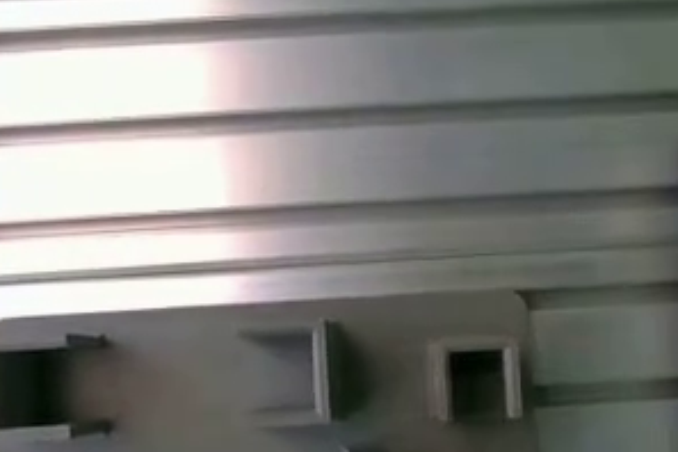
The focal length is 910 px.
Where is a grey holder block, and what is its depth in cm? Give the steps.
Location: (475, 375)
Edges: (430, 381), (521, 381)
Apparent size = 521 - 430 = 91 px
Actual size ~ 3.3 cm
Depth = focal length * actual size / apparent size = 910 * 3.3 / 91 = 33.0 cm
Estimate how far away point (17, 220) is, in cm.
37.0
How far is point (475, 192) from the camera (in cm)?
37.3
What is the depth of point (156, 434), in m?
0.361
